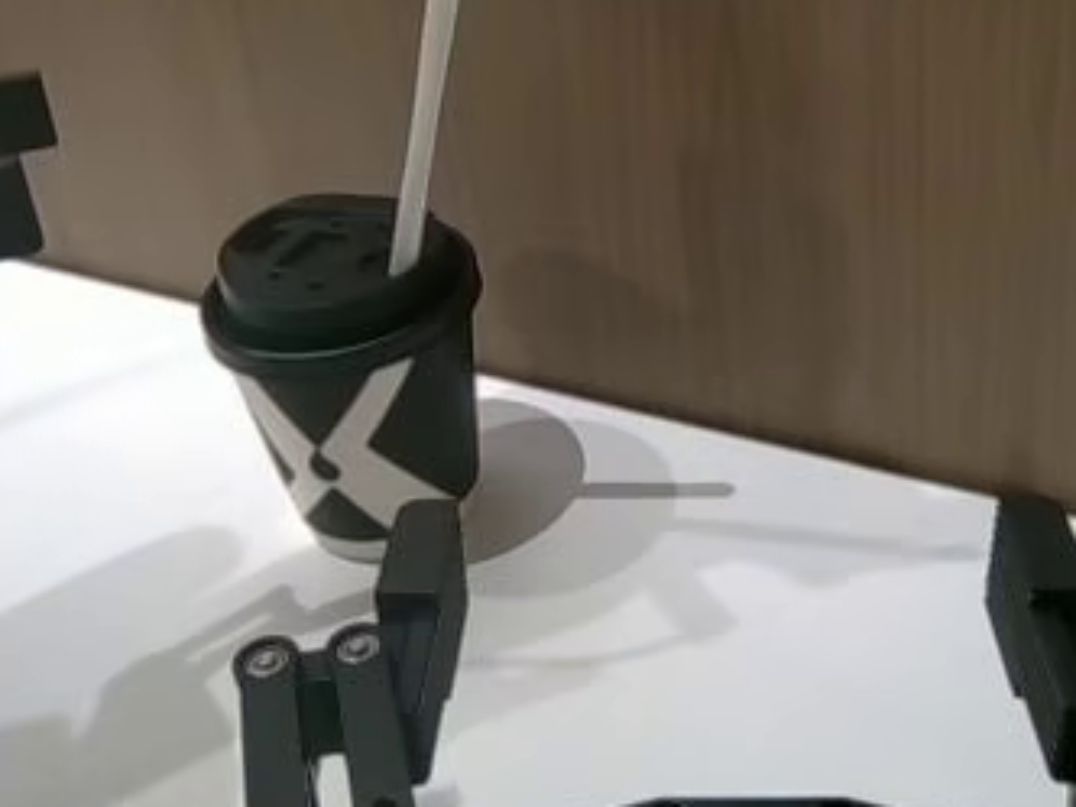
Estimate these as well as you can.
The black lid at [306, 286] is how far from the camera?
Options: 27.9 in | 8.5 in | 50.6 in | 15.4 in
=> 15.4 in
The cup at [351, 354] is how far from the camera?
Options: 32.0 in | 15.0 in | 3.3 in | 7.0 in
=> 15.0 in
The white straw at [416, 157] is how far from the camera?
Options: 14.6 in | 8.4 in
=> 14.6 in
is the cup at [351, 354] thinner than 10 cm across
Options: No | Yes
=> Yes
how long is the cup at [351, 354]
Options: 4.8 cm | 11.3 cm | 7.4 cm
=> 11.3 cm
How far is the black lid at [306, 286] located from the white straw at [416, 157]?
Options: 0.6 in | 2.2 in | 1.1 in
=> 2.2 in
